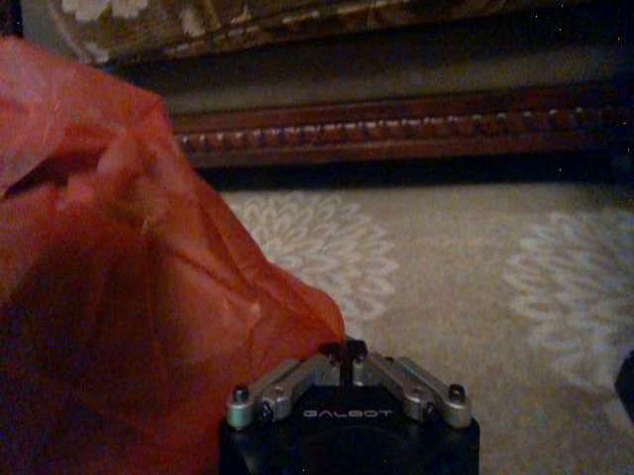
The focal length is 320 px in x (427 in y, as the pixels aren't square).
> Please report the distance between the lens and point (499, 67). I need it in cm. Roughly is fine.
about 54 cm
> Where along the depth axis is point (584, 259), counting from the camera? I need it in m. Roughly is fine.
about 0.47 m
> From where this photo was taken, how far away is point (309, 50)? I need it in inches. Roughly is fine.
about 23 in
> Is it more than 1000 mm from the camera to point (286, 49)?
no
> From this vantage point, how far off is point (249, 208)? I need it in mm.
about 711 mm
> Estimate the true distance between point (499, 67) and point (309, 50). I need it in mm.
about 326 mm
